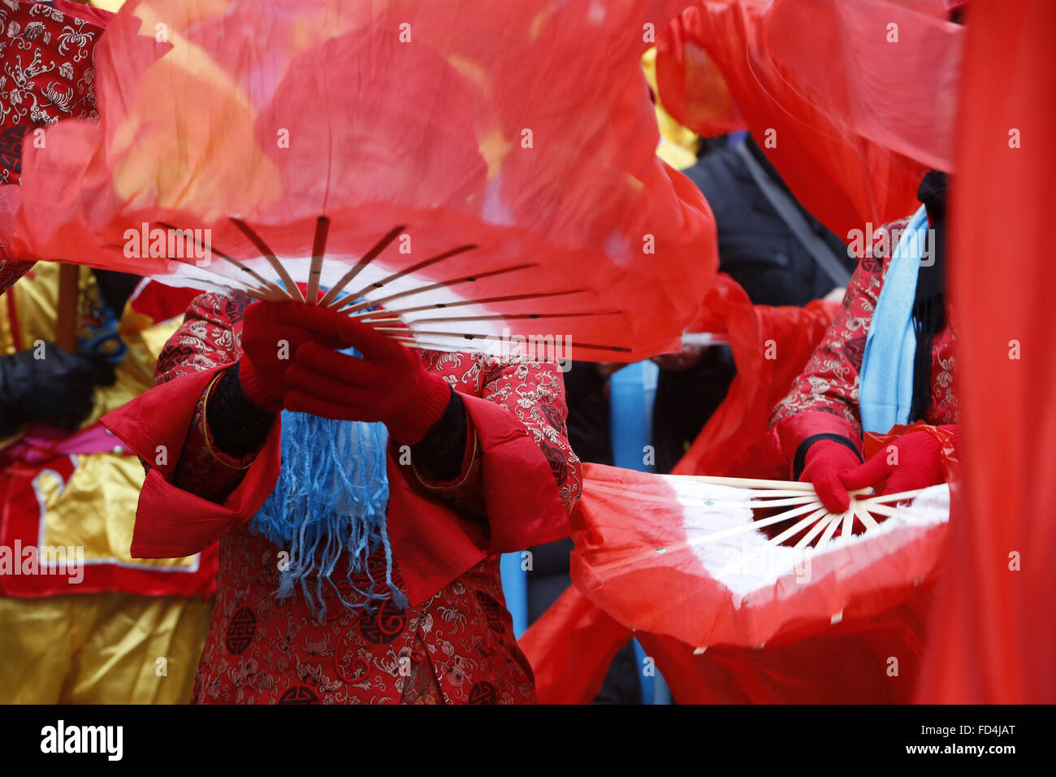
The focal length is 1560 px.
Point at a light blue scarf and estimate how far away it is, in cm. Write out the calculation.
Location: (330, 507)
Endpoints: (323, 615), (326, 418)
Size in pixels = √((326 - 323)² + (615 - 418)²) = 197 px
True size ≈ 20.6 cm
Distance = focal length × true size / size in pixels = 1560 × 20.6 / 197 = 163.1 cm
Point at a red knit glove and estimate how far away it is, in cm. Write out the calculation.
Location: (368, 383)
Endpoints: (292, 366), (446, 404)
Size in pixels = √((446 - 292)² + (404 - 366)²) = 159 px
True size ≈ 14.4 cm
Distance = focal length × true size / size in pixels = 1560 × 14.4 / 159 = 141.3 cm
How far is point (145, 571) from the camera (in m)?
2.291
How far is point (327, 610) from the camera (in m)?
1.648
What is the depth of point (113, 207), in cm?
124.9
